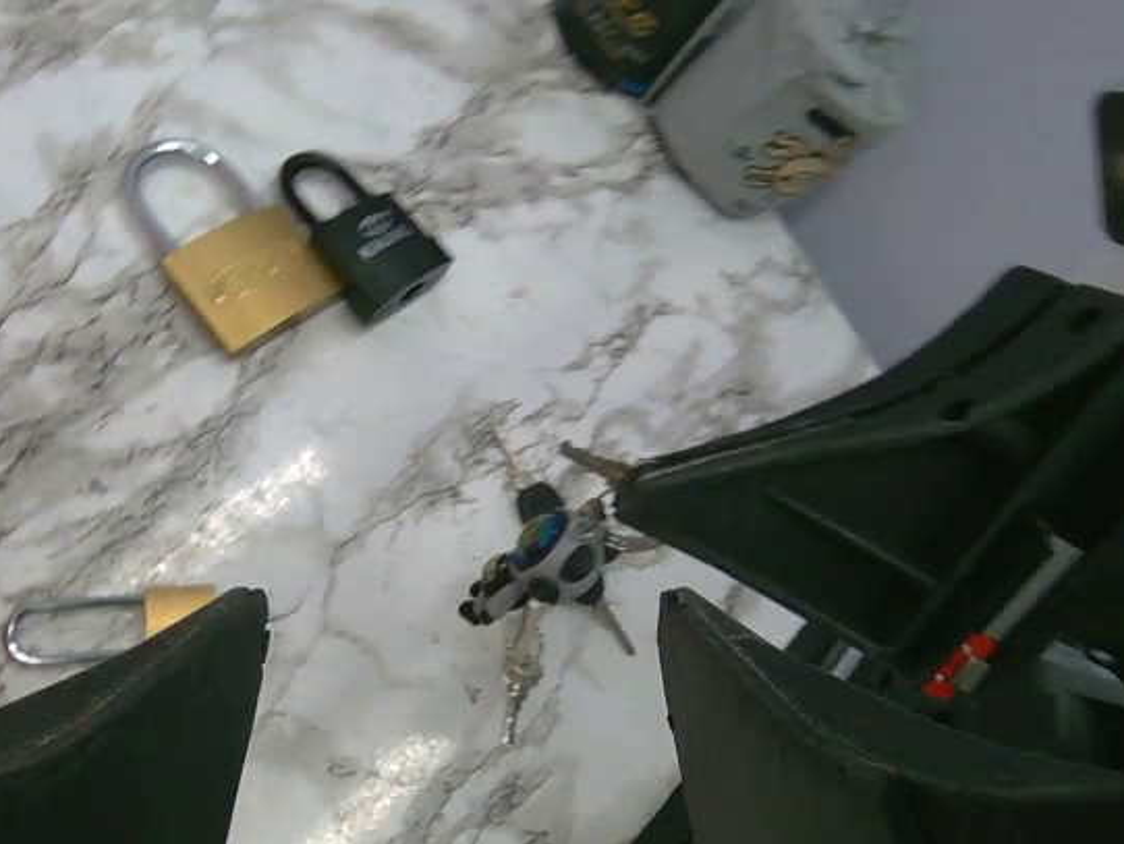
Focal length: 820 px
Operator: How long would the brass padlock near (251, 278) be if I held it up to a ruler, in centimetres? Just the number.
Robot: 10.7
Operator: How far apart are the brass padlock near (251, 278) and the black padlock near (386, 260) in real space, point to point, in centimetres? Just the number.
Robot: 6.4
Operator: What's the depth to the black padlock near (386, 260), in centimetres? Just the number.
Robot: 38.6
